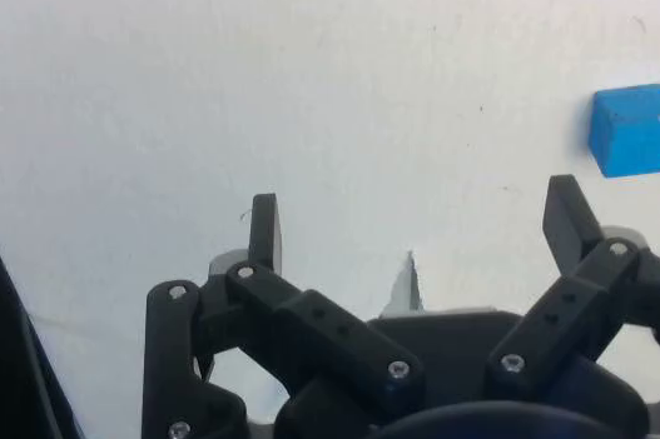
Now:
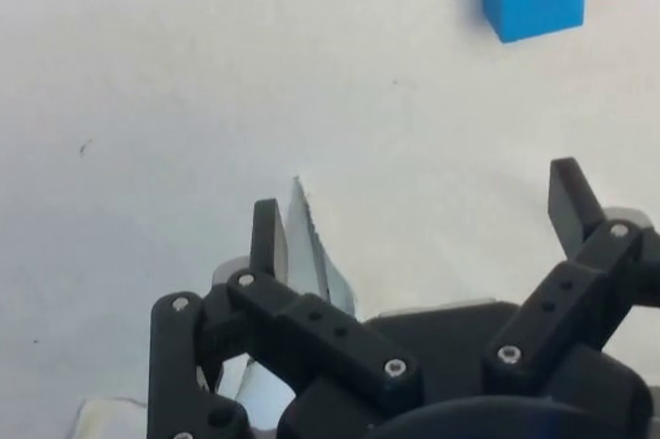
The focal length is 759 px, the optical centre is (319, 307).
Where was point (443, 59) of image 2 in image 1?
[549, 174]
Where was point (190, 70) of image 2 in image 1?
[343, 166]
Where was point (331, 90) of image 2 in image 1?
[452, 189]
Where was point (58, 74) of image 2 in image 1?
[237, 161]
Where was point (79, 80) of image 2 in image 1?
[253, 167]
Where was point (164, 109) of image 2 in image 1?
[315, 193]
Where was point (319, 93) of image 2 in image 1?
[443, 191]
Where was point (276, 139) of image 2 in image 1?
[400, 221]
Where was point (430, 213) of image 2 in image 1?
[515, 287]
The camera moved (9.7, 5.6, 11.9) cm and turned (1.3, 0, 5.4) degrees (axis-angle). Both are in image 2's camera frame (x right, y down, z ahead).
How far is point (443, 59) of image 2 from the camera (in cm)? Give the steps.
In image 1: (549, 174)
Lens distortion: small
Corrected for the turn = (549, 174) rotated by (-1.3, 0, -5.4) degrees = (535, 171)
Parallax in y = 171 − 59 = 112 px
Pixels from centre = 171 − 307 = -136 px
Depth = (focal length × move down − pixels from centre × move ahead) / parallax = (759 × 5.6 − (-136) × 11.9) / 112 = (4250.4 − (-1618.4)) / 112 = 5868.8 / 112 = 52.4 cm
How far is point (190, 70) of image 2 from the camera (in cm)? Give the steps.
In image 1: (343, 166)
Lens distortion: small
Corrected for the turn = (343, 166) rotated by (-1.3, 0, -5.4) degrees = (330, 182)
Parallax in x = 330 − 190 = 140 px
Pixels from centre = 330 − 319 = 11 px
Depth = (focal length × move right − pixels from centre × move ahead) / parallax = (759 × 9.7 − 11 × 11.9) / 140 = (7362.3 − 130.9) / 140 = 7231.4 / 140 = 51.7 cm
